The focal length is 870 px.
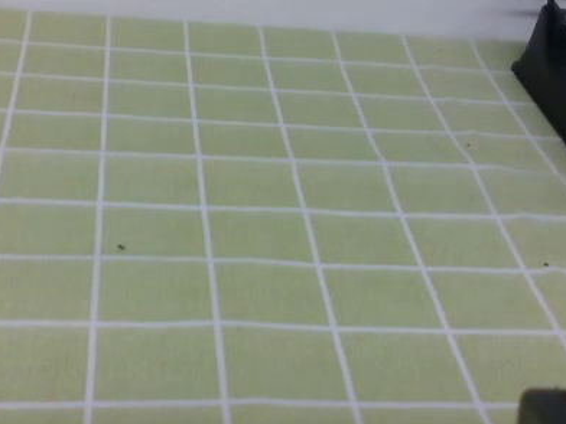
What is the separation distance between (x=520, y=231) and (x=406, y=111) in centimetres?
11.1

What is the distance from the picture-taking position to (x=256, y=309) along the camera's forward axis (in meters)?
0.347

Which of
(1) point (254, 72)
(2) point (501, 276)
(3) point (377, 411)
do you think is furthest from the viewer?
(1) point (254, 72)

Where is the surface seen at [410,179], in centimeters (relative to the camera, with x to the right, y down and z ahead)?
(6.4, -1.6, 44.2)

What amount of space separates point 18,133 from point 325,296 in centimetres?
17.6

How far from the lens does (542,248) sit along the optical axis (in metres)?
0.410

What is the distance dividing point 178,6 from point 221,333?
272 mm

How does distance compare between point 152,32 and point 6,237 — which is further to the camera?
point 152,32

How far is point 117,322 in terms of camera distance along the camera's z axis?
32.9 cm

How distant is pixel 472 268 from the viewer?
15.40 inches

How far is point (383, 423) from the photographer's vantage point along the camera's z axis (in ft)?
1.019

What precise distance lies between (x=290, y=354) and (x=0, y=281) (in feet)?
0.384

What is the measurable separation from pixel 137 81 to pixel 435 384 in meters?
0.246

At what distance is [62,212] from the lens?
0.379 m

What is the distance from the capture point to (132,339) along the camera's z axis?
0.324 m

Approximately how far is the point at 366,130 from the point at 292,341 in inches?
6.77

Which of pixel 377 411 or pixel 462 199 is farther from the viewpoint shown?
pixel 462 199

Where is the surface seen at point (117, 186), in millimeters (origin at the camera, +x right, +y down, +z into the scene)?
(-76, -12, 400)

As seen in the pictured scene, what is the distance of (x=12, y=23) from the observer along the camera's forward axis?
51.2cm

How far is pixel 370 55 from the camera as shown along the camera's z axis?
1.793 ft

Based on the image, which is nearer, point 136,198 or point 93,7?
point 136,198

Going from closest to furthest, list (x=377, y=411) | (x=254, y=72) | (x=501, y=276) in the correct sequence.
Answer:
(x=377, y=411) → (x=501, y=276) → (x=254, y=72)

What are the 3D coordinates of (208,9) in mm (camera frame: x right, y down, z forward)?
(-46, -126, 543)
